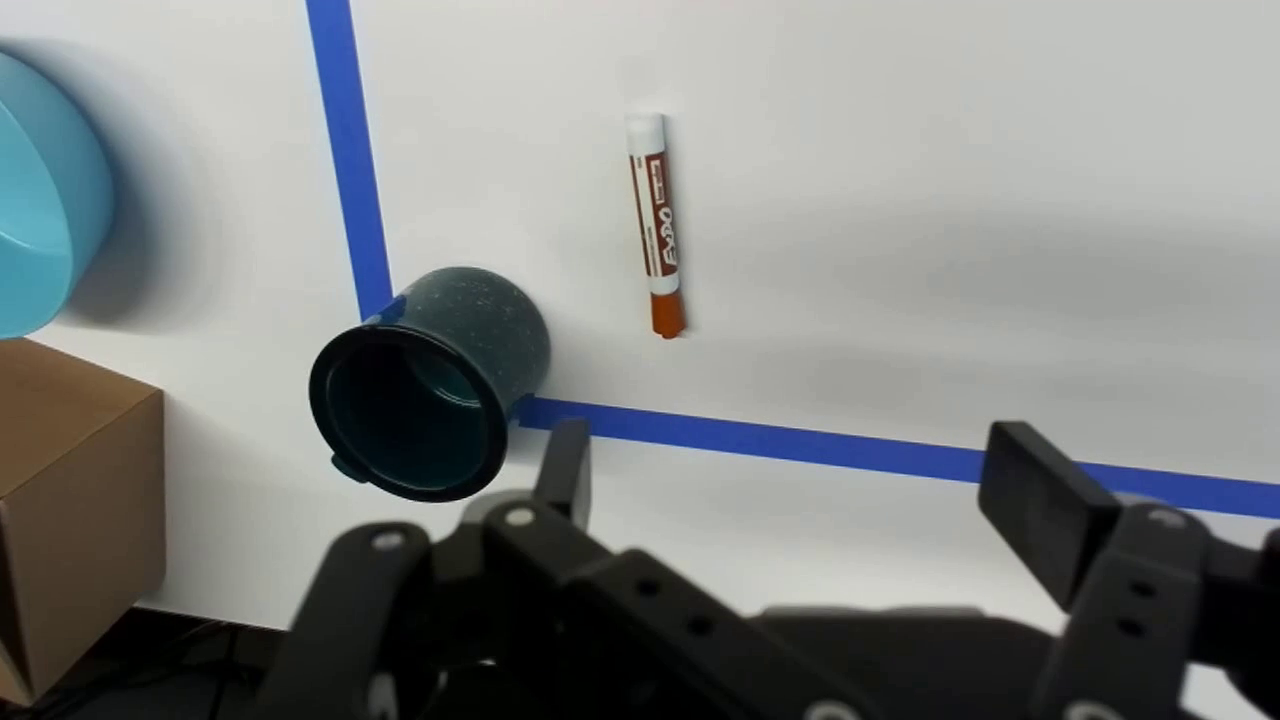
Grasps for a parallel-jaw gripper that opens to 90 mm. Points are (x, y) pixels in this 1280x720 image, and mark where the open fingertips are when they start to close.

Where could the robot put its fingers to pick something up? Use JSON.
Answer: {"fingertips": [[626, 232], [696, 227]]}

